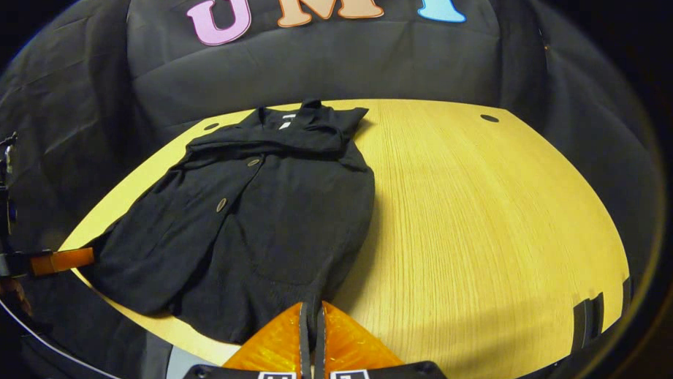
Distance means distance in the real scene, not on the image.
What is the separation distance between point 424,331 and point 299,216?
18.5 cm

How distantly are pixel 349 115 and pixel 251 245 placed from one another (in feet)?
1.28

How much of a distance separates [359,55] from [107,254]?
34.81 inches

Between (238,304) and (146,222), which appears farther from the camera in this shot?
(146,222)

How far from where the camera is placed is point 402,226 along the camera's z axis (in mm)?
252

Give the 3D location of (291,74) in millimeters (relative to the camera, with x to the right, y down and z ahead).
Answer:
(-141, -474, 771)

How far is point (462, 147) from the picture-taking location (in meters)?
0.43

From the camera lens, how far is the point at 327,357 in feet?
0.26

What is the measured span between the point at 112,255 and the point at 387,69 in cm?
90.0

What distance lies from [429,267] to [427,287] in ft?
0.08

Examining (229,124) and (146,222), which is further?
(229,124)

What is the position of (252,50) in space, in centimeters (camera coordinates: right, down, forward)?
(-27.6, -59.5, 71.3)

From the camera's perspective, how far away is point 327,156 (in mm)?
369

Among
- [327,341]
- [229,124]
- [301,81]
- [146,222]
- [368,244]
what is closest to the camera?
[327,341]

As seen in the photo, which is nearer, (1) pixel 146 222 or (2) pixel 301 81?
(1) pixel 146 222

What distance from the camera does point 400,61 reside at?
2.278ft

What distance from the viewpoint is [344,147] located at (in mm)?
386

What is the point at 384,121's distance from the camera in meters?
0.57

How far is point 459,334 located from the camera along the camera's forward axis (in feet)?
0.46

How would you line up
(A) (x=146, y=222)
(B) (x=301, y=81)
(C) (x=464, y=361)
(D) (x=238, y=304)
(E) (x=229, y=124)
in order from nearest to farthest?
(C) (x=464, y=361)
(D) (x=238, y=304)
(A) (x=146, y=222)
(E) (x=229, y=124)
(B) (x=301, y=81)

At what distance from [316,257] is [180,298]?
0.477 feet

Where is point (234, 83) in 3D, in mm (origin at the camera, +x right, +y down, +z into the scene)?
(-371, -485, 799)

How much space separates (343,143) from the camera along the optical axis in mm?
392
